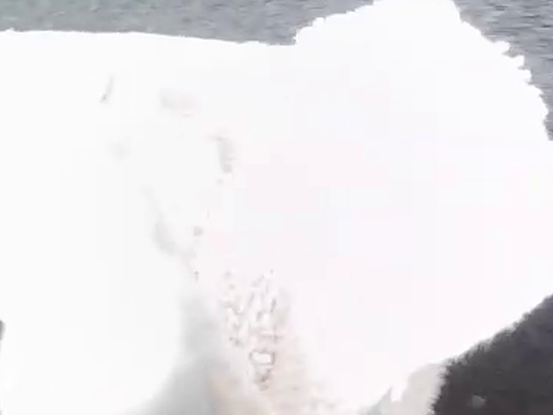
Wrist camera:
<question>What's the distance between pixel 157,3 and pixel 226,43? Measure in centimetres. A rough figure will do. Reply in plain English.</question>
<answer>4 centimetres or so.</answer>
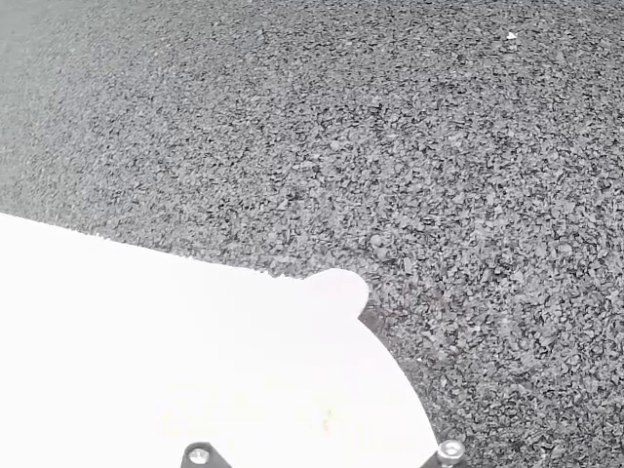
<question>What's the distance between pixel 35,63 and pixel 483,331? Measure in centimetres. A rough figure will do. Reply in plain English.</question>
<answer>26 centimetres or so.</answer>
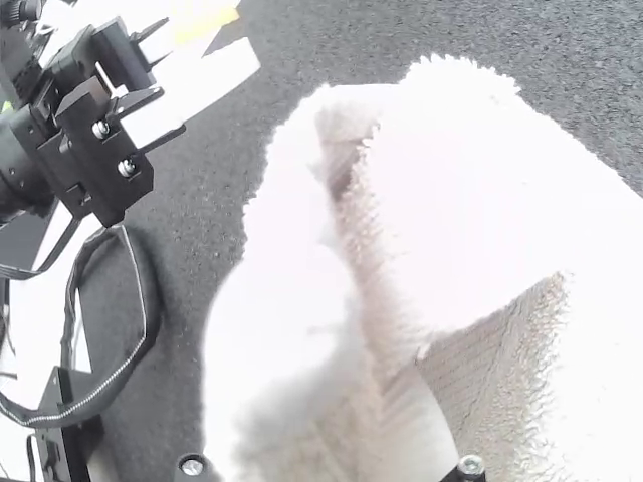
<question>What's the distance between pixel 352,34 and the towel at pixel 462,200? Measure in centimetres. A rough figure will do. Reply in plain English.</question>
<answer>14 centimetres or so.</answer>
